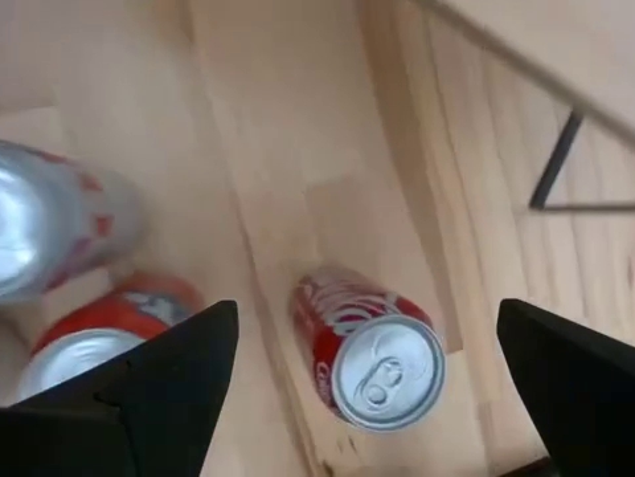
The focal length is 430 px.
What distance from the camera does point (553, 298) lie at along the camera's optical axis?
341mm

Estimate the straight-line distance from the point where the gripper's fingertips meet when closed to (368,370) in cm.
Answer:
8.5

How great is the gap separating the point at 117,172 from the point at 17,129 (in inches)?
2.39

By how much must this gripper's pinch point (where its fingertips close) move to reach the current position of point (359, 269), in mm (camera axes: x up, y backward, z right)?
(-3, -200, 16)

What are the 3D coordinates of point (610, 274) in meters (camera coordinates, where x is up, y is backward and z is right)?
(-0.031, -0.351, 0.247)

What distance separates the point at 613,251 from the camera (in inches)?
13.82

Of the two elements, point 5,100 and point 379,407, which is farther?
point 5,100

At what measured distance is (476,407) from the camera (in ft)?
1.089

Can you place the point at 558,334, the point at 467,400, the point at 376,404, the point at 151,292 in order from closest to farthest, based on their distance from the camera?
the point at 558,334
the point at 376,404
the point at 151,292
the point at 467,400

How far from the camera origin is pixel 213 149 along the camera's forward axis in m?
0.287

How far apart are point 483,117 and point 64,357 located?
304mm

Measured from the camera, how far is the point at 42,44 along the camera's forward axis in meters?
0.265

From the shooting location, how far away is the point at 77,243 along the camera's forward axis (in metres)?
0.172

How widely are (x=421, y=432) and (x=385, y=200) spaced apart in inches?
7.02

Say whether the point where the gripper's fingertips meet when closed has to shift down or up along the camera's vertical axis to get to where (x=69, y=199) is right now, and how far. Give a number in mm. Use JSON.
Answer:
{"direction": "up", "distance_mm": 34}

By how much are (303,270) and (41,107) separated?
0.629 ft

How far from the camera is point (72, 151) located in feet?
0.889

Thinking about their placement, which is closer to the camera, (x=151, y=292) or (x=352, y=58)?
(x=151, y=292)

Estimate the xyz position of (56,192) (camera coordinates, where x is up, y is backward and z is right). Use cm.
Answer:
(1.7, -16.1, -9.6)

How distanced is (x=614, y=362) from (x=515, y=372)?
3.1 centimetres

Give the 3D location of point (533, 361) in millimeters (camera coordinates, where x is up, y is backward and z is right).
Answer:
(-26, -89, 46)

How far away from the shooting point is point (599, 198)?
0.346 meters

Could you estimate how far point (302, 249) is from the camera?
300mm

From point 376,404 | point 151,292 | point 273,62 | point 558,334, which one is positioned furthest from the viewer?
point 273,62

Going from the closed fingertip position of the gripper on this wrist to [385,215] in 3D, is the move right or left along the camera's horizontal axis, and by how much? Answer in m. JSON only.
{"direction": "right", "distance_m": 0.035}

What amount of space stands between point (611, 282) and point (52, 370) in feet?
1.300
